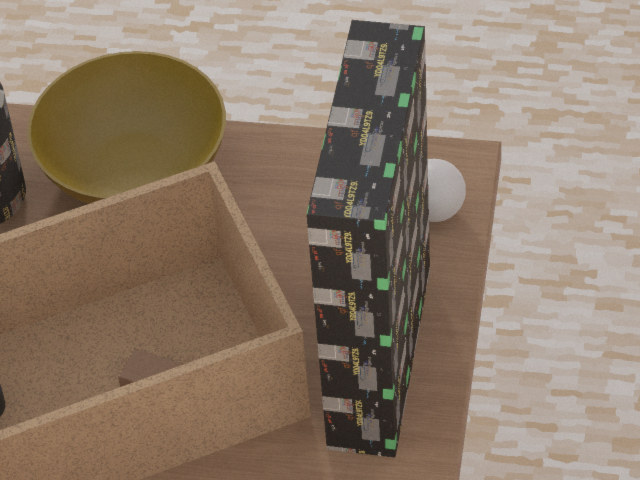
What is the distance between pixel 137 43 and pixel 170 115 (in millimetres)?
1325

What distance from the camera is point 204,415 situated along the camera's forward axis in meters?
1.831

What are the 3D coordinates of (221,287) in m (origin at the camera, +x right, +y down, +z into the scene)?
(-0.087, 0.042, 1.982)

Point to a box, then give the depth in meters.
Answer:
[371, 236], 1.640 meters

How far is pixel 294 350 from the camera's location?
1.814 metres

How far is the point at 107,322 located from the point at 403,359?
0.283 meters

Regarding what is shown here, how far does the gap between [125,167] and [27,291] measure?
0.195m

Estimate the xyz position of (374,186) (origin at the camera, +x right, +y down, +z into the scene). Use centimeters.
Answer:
(4.0, -3.9, 164.6)

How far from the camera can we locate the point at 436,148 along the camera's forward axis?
207.7cm

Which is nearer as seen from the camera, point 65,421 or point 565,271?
point 65,421

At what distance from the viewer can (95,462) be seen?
5.967ft

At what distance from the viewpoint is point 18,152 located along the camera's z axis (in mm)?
2100

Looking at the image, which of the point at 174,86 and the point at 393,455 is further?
the point at 174,86

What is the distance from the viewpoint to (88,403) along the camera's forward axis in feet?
5.791

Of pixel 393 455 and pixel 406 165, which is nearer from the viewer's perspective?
pixel 406 165

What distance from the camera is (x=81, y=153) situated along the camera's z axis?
2.086 meters

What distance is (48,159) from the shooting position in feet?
6.729

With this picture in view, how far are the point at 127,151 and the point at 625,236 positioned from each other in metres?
1.198
